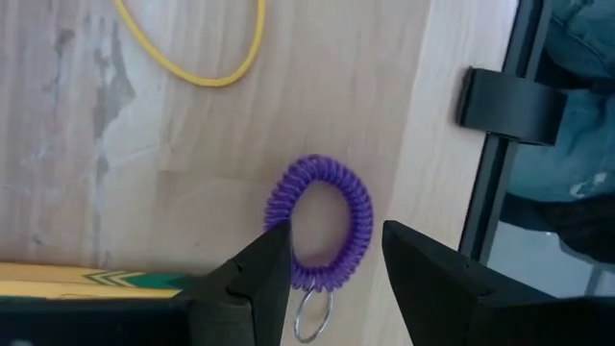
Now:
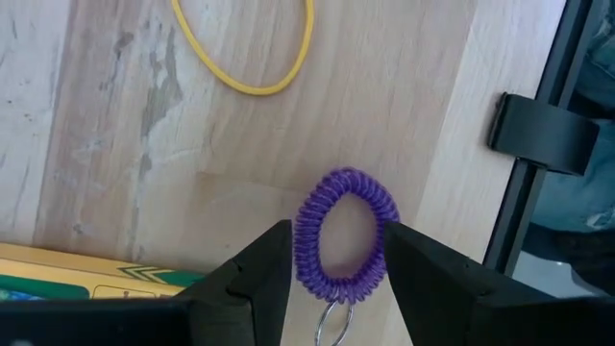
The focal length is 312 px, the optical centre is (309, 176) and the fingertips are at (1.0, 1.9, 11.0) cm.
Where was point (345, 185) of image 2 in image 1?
[311, 174]
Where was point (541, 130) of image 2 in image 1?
[509, 103]
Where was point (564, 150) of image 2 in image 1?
[534, 122]
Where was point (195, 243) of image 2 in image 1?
[164, 244]
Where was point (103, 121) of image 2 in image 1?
[51, 125]
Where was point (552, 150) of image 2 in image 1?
[522, 123]
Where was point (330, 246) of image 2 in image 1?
[302, 235]
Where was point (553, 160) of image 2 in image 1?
[524, 133]
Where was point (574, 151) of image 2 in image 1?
[543, 123]
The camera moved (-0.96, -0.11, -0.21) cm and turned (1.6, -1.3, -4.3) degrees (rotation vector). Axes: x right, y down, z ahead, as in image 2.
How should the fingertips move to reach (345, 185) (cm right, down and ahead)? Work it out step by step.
In image 1: (311, 174)
Lens distortion: small
Without the rotation = (311, 174) rotated by (-1.6, 1.3, 4.3) degrees = (318, 183)
Disparity in x = 318 − 345 = -27 px
Pixels from centre = 318 − 309 = 9 px
Depth = (focal length × move right − pixels from centre × move ahead) / disparity = (312 × (-0.96) − 9 × (-0.21)) / (-27) = (-299.52 − (-1.89)) / (-27) = -297.63 / (-27) = 11.0 cm
Right of the camera = (x − centre x) × depth / focal length = (345 − 309) × 11.0 / 312 = 1.3 cm
Down from the camera = (y − centre y) × depth / focal length = (185 − 176) × 11.0 / 312 = 0.3 cm
Offset = (right, down, depth) − fingertips = (1.3, 0.3, 11.0) − (1.0, 1.9, 11.0) = (0.3, -1.6, 0.0) cm
Would closing now pinch that exact spot? maybe
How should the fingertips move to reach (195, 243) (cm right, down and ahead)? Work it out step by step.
In image 1: (164, 244)
Lens distortion: small
Without the rotation = (164, 244) rotated by (-1.6, 1.3, 4.3) degrees = (167, 242)
Disparity in x = 167 − 195 = -28 px
Pixels from centre = 167 − 309 = -142 px
Depth = (focal length × move right − pixels from centre × move ahead) / disparity = (312 × (-0.96) − (-142) × (-0.21)) / (-28) = (-299.52 − 29.82) / (-28) = -329.34 / (-28) = 11.8 cm
Right of the camera = (x − centre x) × depth / focal length = (195 − 309) × 11.8 / 312 = -4.3 cm
Down from the camera = (y − centre y) × depth / focal length = (243 − 176) × 11.8 / 312 = 2.5 cm
Offset = (right, down, depth) − fingertips = (-4.3, 2.5, 11.8) − (1.0, 1.9, 11.0) = (-5.3, 0.6, 0.8) cm
Would closing now pinch that exact spot? no
